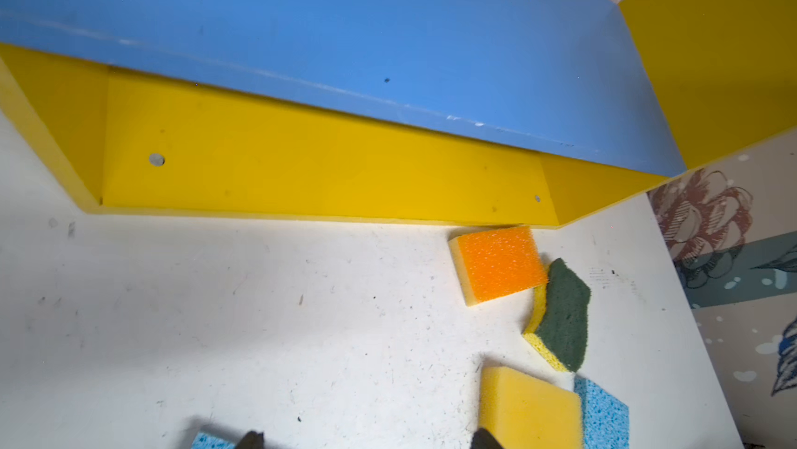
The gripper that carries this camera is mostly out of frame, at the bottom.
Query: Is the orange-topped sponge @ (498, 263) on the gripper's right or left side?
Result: right
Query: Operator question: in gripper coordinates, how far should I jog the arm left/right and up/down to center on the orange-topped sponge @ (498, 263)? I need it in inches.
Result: 5.8 in to the right, 2.6 in down
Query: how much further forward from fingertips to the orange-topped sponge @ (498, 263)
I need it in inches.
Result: 9.6 in
